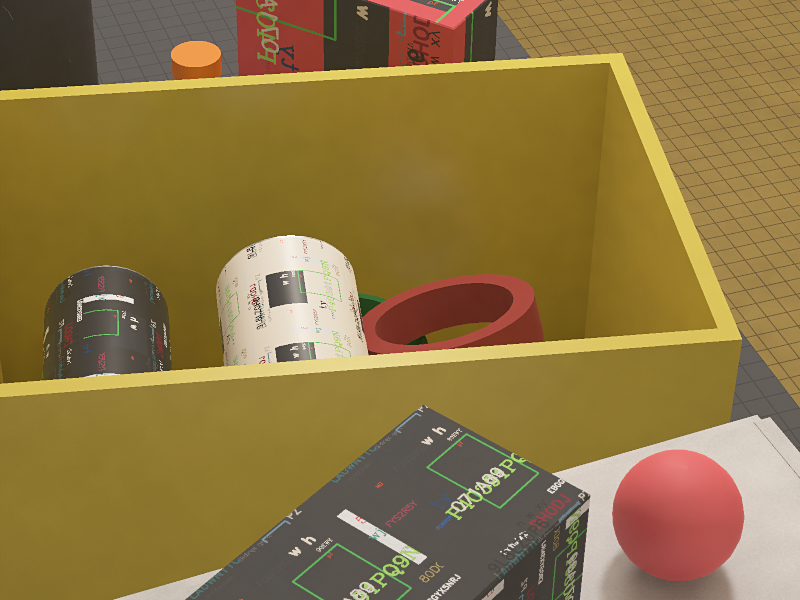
- spatial distance the point at x=15, y=273 to the ball near x=678, y=515: 0.62 m
- straight-line distance the point at x=388, y=333 to the point at x=11, y=172: 0.24 m
- the point at x=11, y=172 depth estimate: 1.18 m
